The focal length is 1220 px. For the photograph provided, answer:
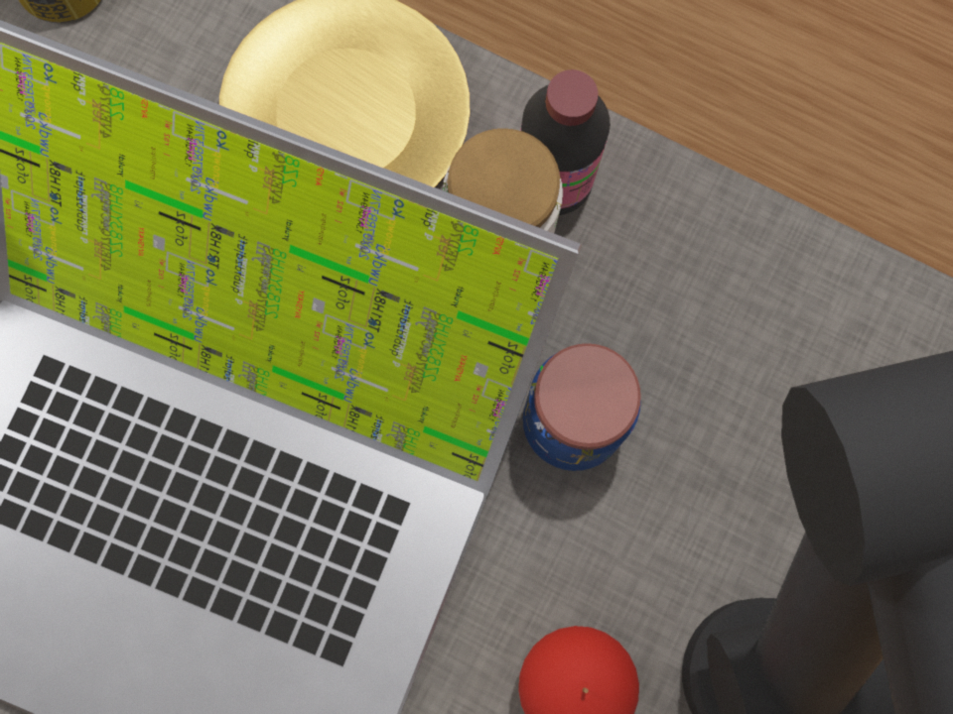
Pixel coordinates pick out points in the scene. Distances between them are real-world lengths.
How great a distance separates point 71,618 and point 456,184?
365 mm

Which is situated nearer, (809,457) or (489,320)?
(809,457)

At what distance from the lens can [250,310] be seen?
0.744 metres

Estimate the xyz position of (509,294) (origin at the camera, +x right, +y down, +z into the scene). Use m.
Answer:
(0.018, -0.035, 0.670)

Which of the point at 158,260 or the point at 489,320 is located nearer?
the point at 489,320

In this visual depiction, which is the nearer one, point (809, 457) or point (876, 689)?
point (809, 457)

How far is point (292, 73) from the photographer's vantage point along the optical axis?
2.825ft

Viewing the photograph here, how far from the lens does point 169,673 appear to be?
762 millimetres

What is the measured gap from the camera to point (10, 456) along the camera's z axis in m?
0.789

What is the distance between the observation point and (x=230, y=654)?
30.13 inches

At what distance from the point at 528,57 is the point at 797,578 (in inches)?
47.69

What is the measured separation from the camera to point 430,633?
771mm

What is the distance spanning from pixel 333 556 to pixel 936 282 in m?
0.451

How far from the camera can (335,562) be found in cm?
77.8

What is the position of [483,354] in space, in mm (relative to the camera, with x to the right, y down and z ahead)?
(4, -1, 707)

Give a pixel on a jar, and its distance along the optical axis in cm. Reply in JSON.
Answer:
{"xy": [581, 407], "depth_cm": 71.8}

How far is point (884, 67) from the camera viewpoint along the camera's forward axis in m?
1.647

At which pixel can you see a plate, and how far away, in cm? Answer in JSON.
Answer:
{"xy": [355, 82], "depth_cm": 86.0}

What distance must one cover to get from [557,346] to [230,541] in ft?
0.823
